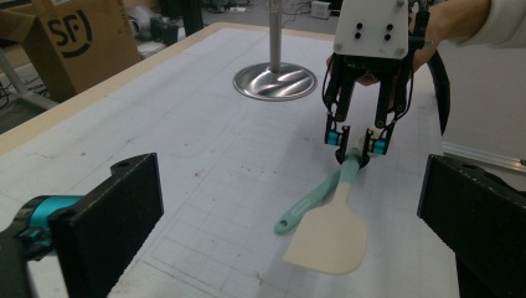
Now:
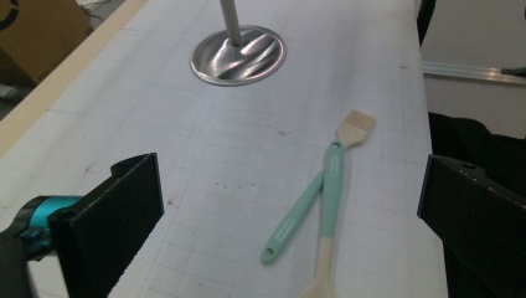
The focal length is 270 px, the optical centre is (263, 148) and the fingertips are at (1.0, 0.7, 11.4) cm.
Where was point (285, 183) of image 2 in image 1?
[305, 175]
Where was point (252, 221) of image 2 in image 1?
[270, 199]
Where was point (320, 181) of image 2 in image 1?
[337, 178]
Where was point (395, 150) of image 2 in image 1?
[409, 165]
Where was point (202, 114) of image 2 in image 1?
[237, 116]
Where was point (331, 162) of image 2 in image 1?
[348, 163]
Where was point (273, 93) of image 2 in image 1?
[302, 110]
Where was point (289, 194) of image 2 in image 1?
[307, 183]
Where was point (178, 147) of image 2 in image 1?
[211, 135]
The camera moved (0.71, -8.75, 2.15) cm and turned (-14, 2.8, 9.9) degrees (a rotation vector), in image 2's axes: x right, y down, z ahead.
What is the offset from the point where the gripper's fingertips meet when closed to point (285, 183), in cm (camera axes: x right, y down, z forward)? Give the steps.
In image 1: (305, 175)
Lens distortion: small
Corrected for the turn = (305, 175) rotated by (14, -2.8, -9.9) degrees = (290, 102)
Disparity in y = 102 - 183 = -81 px
Pixels from centre = 102 - 148 = -46 px
Depth = (focal length · move down - pixels from centre · move ahead) / disparity = (270 · (-8.75) - (-46) · 2.15) / (-81) = (-2362.5 - (-98.9)) / (-81) = -2263.6 / (-81) = 27.9 cm
Right of the camera = (x - centre x) · depth / focal length = (285 - 263) · 27.9 / 270 = 2.3 cm
Down from the camera = (y - centre y) · depth / focal length = (183 - 148) · 27.9 / 270 = 3.6 cm
Offset = (right, down, depth) - fingertips = (2.3, 3.6, 27.9) - (1.0, 0.7, 11.4) = (1.3, 2.9, 16.5) cm
Would closing now pinch that exact spot? no
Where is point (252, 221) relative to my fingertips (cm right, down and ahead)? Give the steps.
In image 1: (270, 199)
Lens distortion: small
Corrected for the turn = (270, 199) rotated by (14, -2.8, -9.9) degrees = (260, 132)
Disparity in y = 132 - 221 = -89 px
Pixels from centre = 132 - 148 = -16 px
Depth = (focal length · move down - pixels from centre · move ahead) / disparity = (270 · (-8.75) - (-16) · 2.15) / (-89) = (-2362.5 - (-34.4)) / (-89) = -2328.1 / (-89) = 26.2 cm
Right of the camera = (x - centre x) · depth / focal length = (252 - 263) · 26.2 / 270 = -1.1 cm
Down from the camera = (y - centre y) · depth / focal length = (221 - 148) · 26.2 / 270 = 7.1 cm
Offset = (right, down, depth) - fingertips = (-1.1, 7.1, 26.2) - (1.0, 0.7, 11.4) = (-2.1, 6.4, 14.8) cm
Would closing now pinch that exact spot? no
